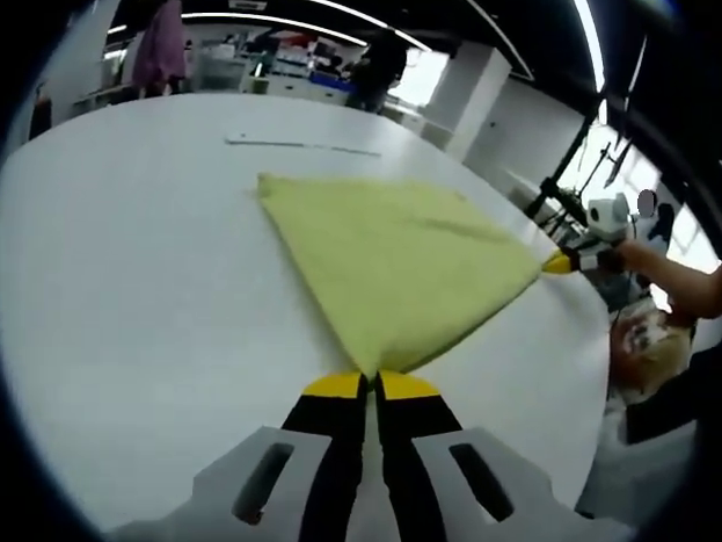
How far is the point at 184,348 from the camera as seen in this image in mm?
100

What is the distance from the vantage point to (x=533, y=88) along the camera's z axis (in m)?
2.984

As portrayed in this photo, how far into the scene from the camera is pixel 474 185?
22.84 inches

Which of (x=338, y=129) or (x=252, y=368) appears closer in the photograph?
(x=252, y=368)

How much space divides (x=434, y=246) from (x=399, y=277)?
0.236 feet

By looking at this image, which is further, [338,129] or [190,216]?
[338,129]

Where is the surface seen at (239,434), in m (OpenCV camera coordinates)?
(-0.056, 0.075, 0.084)

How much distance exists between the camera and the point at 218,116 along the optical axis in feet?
1.215

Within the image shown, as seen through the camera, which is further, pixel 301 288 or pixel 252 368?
pixel 301 288

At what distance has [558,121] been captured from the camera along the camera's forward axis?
2882 mm

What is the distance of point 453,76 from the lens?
10.728 ft

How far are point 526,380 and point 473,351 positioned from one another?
65mm

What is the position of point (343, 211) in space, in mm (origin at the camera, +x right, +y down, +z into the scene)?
(-17, -57, 233)

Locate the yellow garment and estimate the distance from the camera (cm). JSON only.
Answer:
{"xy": [395, 254], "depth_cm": 20.4}

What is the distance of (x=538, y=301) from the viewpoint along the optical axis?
0.260 m

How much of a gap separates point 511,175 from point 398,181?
205.8 cm

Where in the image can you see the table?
[139,262]

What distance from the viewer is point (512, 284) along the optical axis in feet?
0.822

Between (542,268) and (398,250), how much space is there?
28.0 cm
